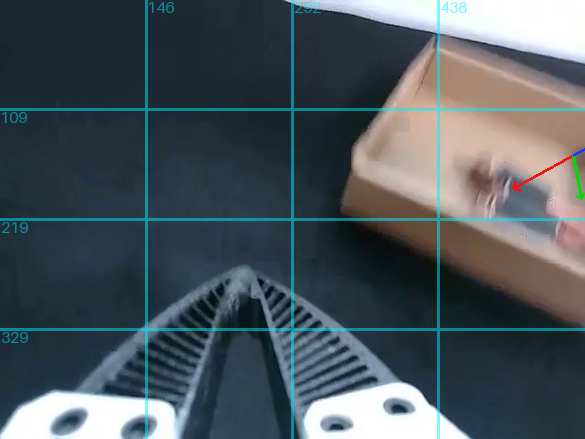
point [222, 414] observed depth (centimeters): 18
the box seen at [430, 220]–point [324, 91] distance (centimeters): 14
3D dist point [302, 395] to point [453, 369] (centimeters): 14
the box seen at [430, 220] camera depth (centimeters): 22
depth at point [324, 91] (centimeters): 31
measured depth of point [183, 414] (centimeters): 8
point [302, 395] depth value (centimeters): 8
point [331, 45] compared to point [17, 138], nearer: point [17, 138]
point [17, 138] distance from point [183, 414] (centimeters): 26
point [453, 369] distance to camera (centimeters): 20
